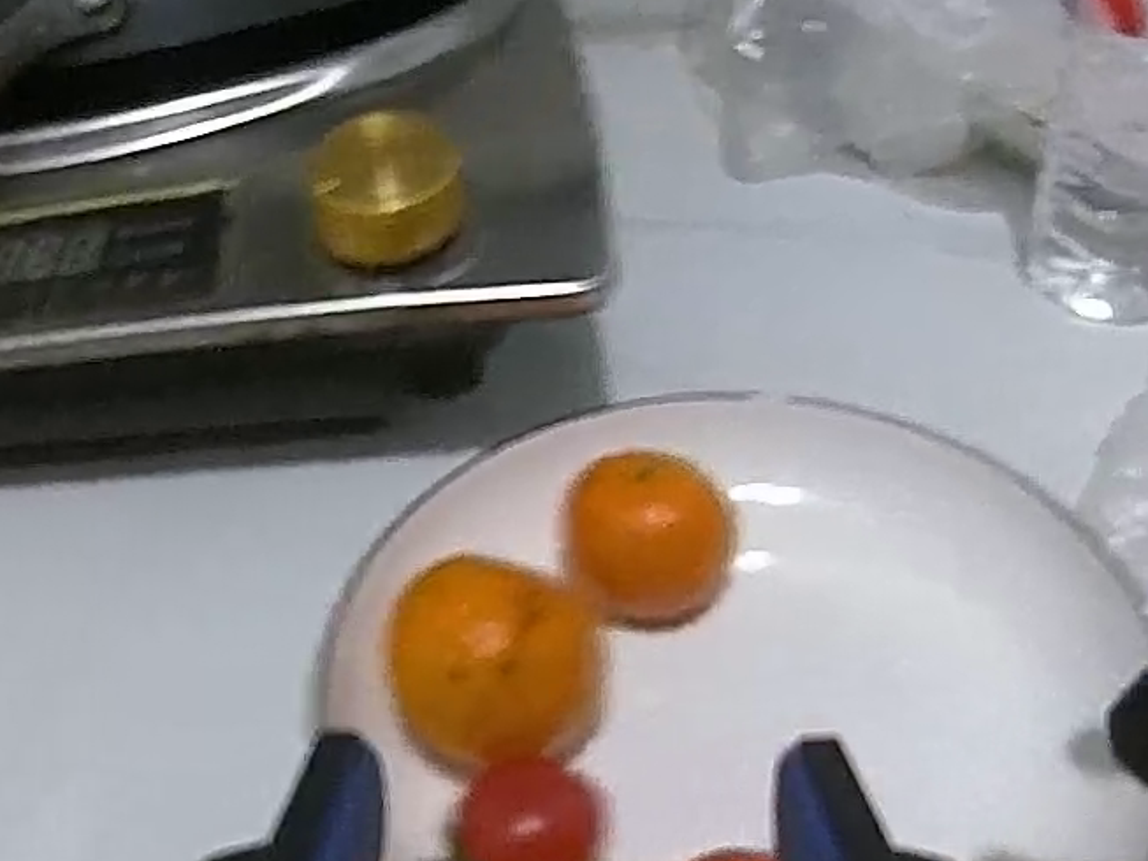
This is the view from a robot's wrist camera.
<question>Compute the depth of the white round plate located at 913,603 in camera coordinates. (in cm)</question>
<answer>25.2</answer>
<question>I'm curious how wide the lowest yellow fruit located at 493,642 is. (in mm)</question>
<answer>41</answer>
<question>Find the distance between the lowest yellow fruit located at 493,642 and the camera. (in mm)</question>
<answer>197</answer>
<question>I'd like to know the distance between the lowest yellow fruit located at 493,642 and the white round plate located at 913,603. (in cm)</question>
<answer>11.2</answer>
